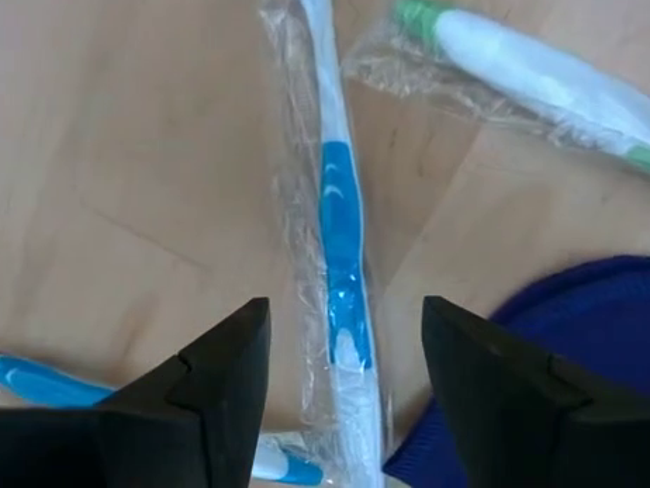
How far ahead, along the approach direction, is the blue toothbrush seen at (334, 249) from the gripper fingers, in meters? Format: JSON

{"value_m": 0.017}

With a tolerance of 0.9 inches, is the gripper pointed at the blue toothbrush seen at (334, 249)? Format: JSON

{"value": true}

